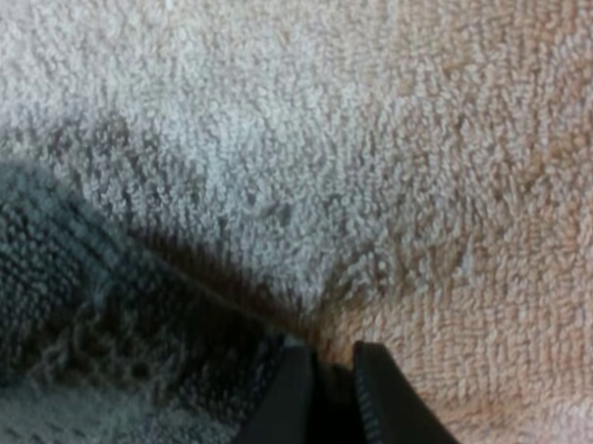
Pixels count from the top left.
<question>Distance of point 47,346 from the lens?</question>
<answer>12.3 cm</answer>
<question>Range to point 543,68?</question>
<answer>12.2 cm</answer>
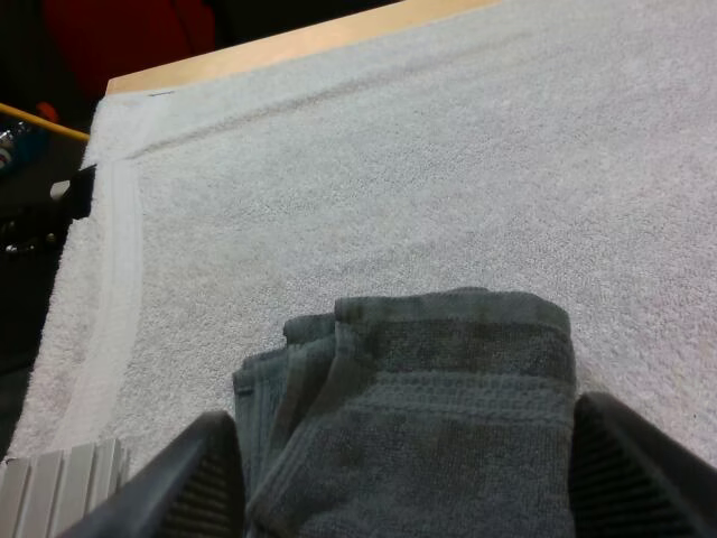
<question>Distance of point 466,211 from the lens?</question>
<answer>39.4 cm</answer>
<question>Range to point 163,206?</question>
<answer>45.2 cm</answer>
